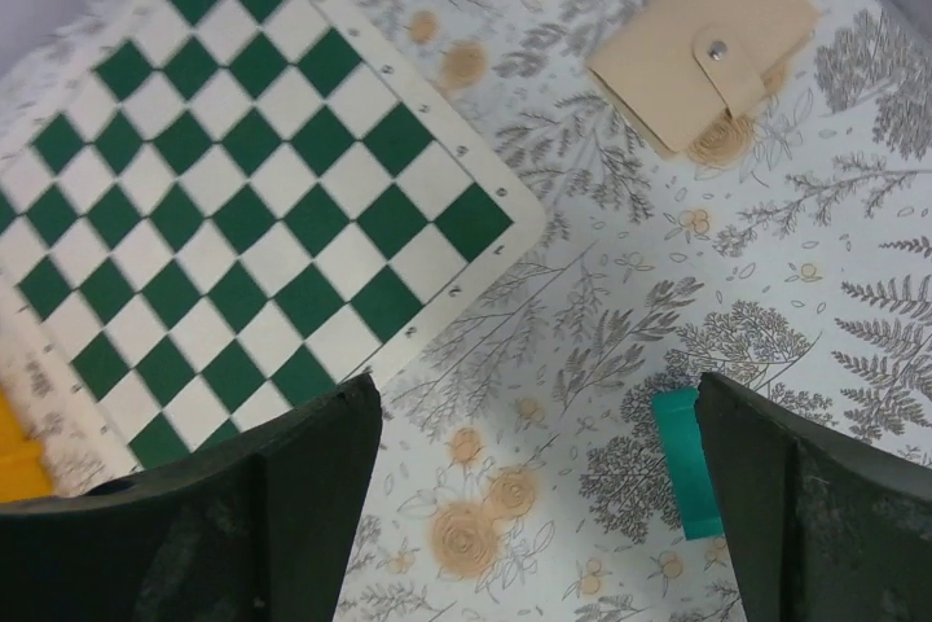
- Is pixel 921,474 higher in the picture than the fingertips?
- no
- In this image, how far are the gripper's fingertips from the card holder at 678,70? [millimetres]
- roughly 233 millimetres
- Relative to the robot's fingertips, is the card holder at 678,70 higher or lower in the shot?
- higher
